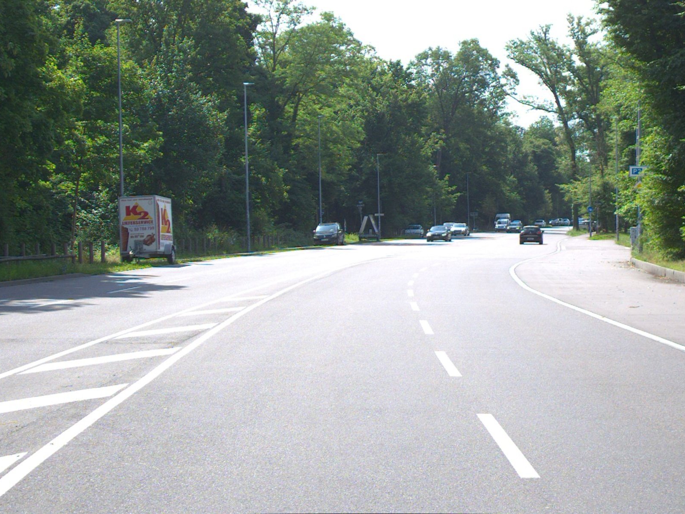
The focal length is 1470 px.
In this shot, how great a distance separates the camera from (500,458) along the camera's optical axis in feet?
31.8

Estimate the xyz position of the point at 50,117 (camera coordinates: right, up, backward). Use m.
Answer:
(-10.40, 4.95, -52.42)

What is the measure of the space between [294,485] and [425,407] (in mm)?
4023

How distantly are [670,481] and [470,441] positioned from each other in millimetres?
1935

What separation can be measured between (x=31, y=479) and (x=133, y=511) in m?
1.25

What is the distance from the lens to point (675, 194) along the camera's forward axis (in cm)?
5133

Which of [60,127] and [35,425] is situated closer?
[35,425]

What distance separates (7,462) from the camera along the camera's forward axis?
9371 millimetres

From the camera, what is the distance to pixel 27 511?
7817 mm

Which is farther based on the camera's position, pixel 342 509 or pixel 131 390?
pixel 131 390

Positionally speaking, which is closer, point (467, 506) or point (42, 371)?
point (467, 506)

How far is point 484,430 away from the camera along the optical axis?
10.9 m

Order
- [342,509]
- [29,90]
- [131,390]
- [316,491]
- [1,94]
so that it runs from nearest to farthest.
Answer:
[342,509] → [316,491] → [131,390] → [1,94] → [29,90]

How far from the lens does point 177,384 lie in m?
13.9

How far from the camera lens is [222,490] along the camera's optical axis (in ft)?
27.8

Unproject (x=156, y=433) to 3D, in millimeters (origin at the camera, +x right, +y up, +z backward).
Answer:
(-1349, -1274, -10676)

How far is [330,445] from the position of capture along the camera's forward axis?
1020 cm

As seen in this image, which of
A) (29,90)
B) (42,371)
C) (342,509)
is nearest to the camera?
(342,509)

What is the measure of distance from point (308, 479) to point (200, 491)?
0.76 m

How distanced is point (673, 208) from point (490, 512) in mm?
46821

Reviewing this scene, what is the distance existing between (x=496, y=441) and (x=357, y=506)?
2.58 meters

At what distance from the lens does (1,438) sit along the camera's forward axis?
10342 mm

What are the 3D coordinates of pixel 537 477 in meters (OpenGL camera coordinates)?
(1.20, -1.35, -9.05)
